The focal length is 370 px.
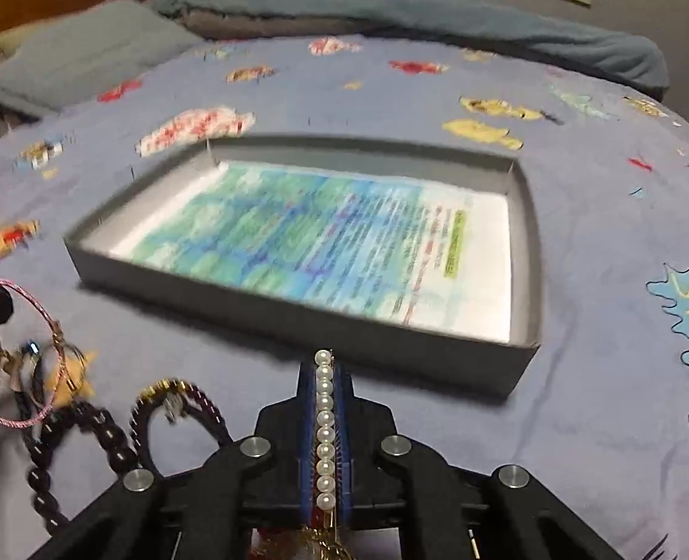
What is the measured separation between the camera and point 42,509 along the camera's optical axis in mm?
115

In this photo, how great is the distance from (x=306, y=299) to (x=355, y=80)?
0.523m

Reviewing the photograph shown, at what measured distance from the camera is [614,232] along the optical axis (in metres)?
0.247

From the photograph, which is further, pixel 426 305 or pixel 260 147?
pixel 260 147

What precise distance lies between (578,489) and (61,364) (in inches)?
11.01

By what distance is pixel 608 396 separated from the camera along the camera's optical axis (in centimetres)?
14.7

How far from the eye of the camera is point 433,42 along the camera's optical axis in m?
0.941

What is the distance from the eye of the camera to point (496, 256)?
227 millimetres

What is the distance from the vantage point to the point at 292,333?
0.563 ft

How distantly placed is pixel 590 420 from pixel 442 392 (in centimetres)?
7.7

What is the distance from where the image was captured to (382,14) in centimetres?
92.9

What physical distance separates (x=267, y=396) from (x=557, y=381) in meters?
0.140

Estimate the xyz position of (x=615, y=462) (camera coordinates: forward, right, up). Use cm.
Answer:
(12.0, 12.4, -8.1)

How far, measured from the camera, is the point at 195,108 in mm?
511

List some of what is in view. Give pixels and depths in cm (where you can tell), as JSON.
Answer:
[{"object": "pillow", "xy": [83, 50], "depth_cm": 68.7}, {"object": "black bead bracelet", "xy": [38, 477]}, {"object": "dark thin bracelet", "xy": [179, 402]}, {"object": "pearl hairpin", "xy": [324, 426], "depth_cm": 8.2}]

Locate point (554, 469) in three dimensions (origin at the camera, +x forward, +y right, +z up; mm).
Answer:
(124, 89, -78)

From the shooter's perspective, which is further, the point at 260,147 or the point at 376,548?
the point at 260,147
